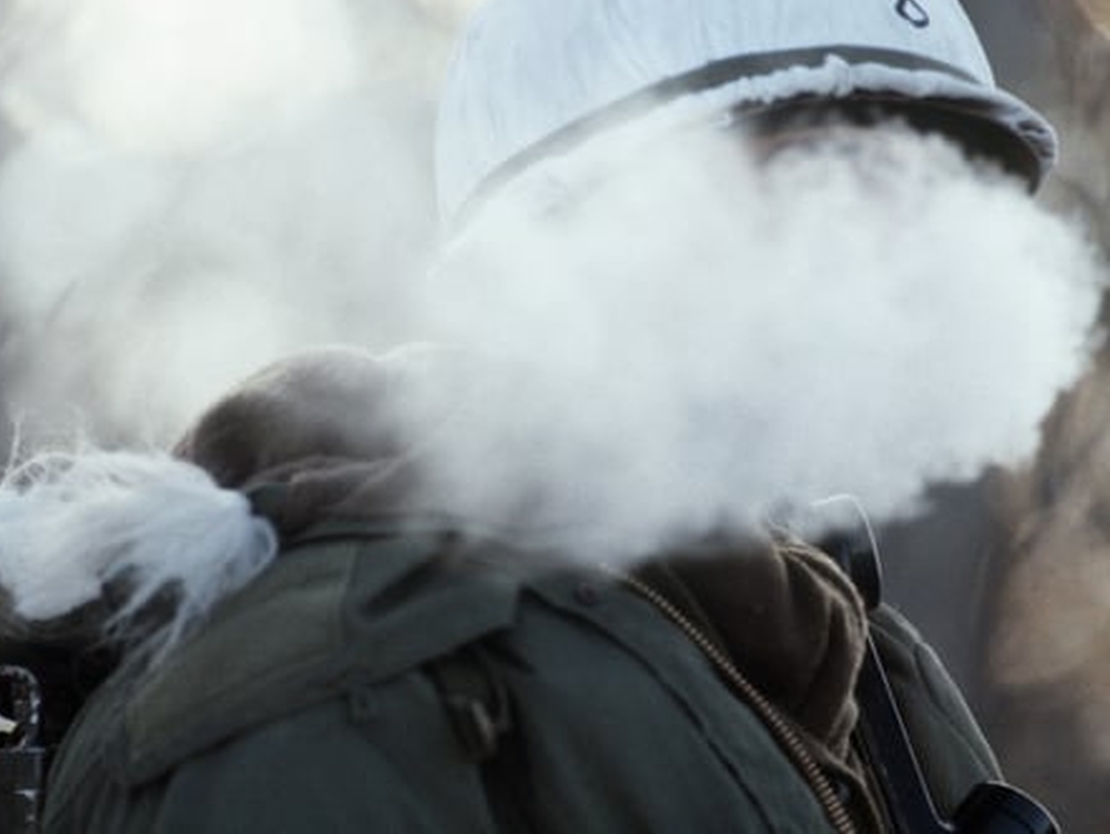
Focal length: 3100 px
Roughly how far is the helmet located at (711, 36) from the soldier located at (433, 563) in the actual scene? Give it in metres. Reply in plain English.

roughly 0.32 m

